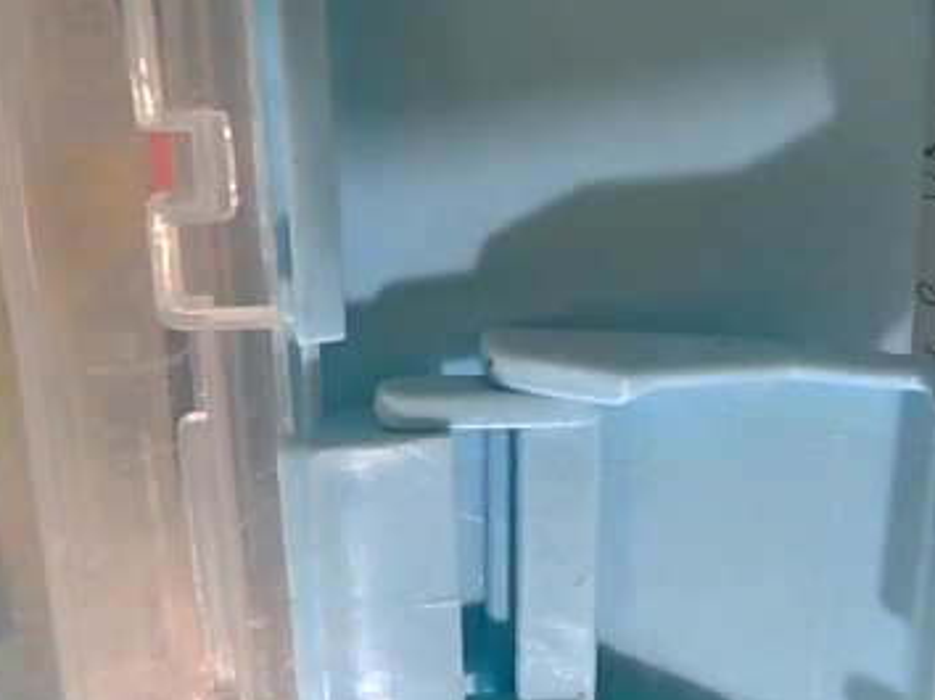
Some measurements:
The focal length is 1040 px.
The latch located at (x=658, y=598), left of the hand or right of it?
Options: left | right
right
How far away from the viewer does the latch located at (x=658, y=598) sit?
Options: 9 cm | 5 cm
9 cm
